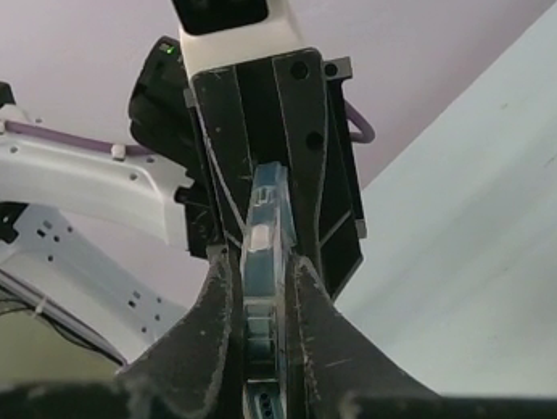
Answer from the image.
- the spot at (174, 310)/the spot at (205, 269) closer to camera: The spot at (174, 310).
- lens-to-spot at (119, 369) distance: 101.1 cm.
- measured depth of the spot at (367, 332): 65.1 cm.
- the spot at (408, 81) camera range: 86.9 cm.
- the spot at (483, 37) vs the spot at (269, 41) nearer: The spot at (269, 41).
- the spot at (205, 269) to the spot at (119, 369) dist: 21.6 cm.
